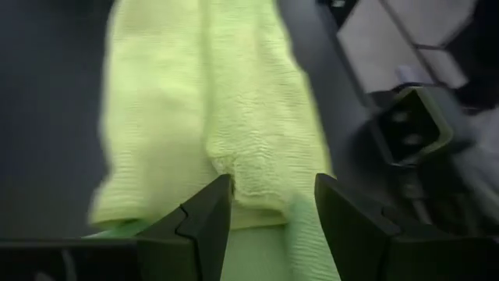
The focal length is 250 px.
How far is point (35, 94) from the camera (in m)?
0.139
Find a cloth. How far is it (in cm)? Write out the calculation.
Location: (210, 115)
Edges: (104, 140), (323, 140)
Apparent size = 323 - 104 = 219 px
Real size ≈ 12.8 cm
Depth = focal length * real size / apparent size = 250 * 12.8 / 219 = 14.6 cm
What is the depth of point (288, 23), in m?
0.235
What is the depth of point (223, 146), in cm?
13.5
